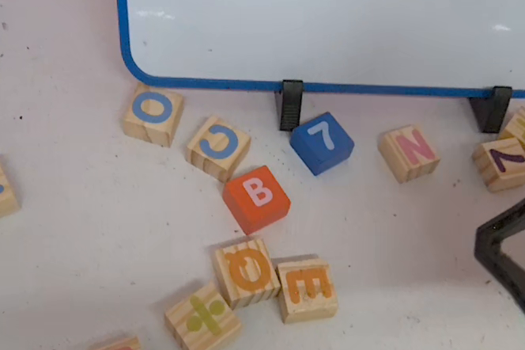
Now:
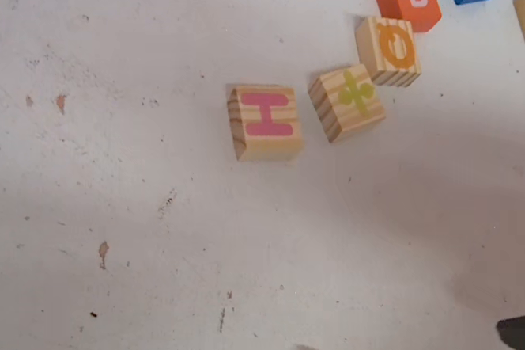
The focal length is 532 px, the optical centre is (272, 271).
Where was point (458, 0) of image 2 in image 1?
[315, 172]
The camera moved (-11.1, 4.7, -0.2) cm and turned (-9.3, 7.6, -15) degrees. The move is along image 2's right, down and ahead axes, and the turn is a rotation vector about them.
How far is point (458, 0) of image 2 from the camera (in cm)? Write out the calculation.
In image 1: (315, 172)
Lens distortion: small, but non-square pixels can throw off triangulation
Estimated depth ~ 33.1 cm
